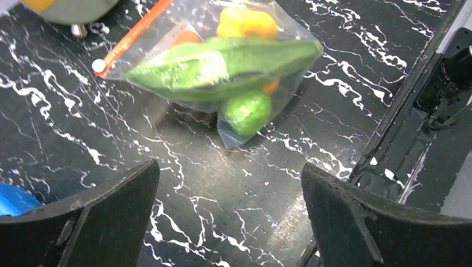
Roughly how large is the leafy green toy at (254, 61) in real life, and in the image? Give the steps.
Physical size ≈ 26.0 cm
Edge pixels: (136, 84), (322, 48)
Size in the image = √((322 - 136)² + (84 - 48)²) = 189 px
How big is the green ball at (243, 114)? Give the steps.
Physical size ≈ 6.6 cm
Edge pixels: (231, 125), (267, 95)
Size in the image = √((267 - 231)² + (125 - 95)²) = 47 px
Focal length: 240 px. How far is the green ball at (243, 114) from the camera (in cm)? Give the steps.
Depth = focal length × physical size / size in the image = 240 × 6.6 / 47 = 33.7 cm
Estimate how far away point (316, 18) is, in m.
0.459
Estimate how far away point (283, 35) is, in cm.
35.5
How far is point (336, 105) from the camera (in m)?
0.405
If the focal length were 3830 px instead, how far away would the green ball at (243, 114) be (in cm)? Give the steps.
Depth = focal length × physical size / size in the image = 3830 × 6.6 / 47 = 537.8 cm
